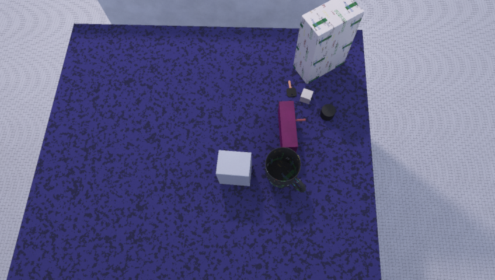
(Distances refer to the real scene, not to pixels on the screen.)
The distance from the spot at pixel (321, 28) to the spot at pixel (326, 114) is 22 cm.
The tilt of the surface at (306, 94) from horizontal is 0°.
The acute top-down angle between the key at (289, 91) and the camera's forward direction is 3°.
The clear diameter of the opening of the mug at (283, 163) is 8 cm.
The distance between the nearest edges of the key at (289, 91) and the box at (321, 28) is 3 cm.
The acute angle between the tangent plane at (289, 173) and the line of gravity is 90°.
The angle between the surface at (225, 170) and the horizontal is 0°.
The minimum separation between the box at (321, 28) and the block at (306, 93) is 3 cm.
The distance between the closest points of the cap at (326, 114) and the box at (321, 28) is 8 cm.
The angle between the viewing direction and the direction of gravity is 21°.
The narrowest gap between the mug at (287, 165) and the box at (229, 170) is 3 cm.
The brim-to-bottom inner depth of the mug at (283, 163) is 8 cm.
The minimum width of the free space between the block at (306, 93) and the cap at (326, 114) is 4 cm.
